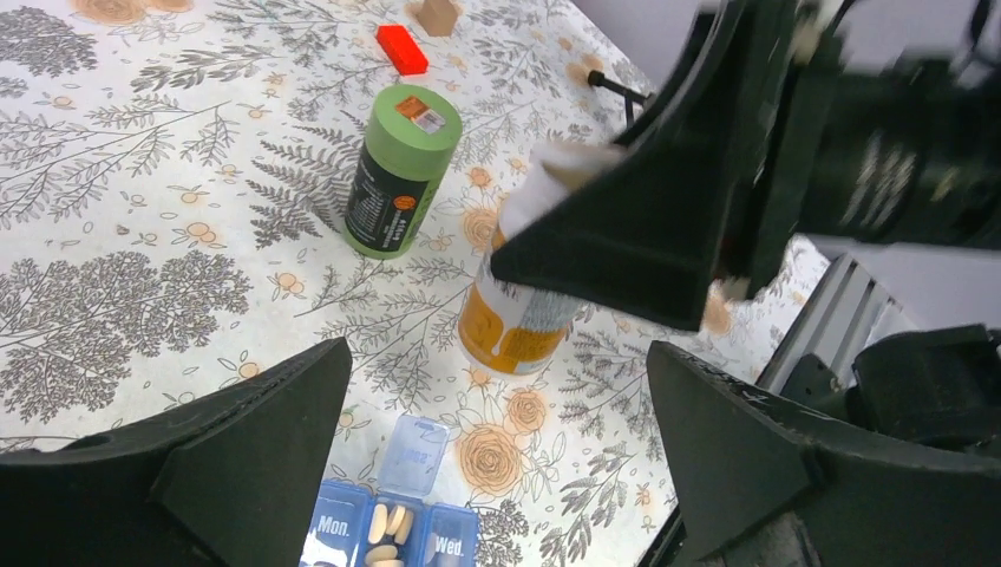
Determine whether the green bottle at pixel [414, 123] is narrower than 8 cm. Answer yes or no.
yes
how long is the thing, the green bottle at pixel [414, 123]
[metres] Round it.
0.11 m, roughly.
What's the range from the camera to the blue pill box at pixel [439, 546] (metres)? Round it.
0.25 m.
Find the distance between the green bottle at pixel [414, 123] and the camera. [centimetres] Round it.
27 cm, roughly.
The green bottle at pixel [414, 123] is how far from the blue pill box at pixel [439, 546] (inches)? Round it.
roughly 9 in
